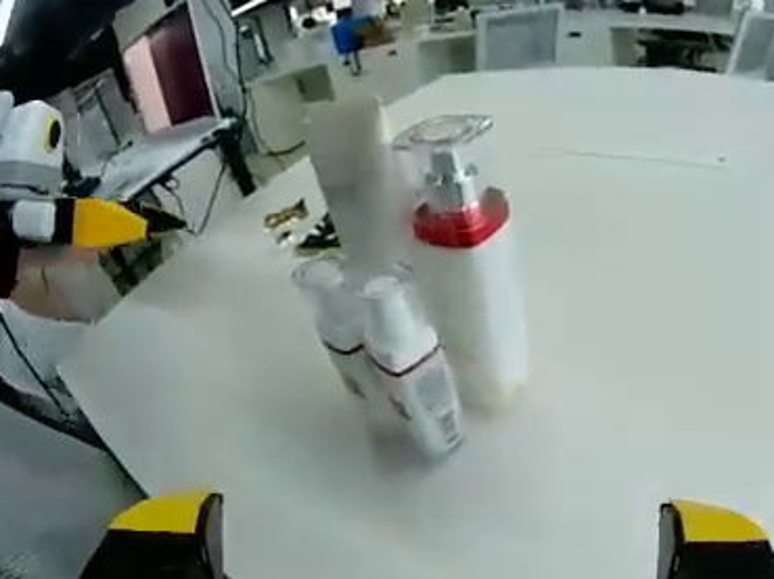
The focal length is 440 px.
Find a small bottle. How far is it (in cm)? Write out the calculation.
Pixel: (402, 343)
Edges: (381, 379), (442, 352)
Size in the image = √((442 − 381)² + (379 − 352)²) = 67 px
True size ≈ 3.0 cm
Depth = focal length × true size ÷ size in the image = 440 × 3.0 ÷ 67 = 19.7 cm
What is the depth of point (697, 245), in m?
0.335
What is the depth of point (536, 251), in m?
0.383
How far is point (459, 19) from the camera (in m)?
2.421
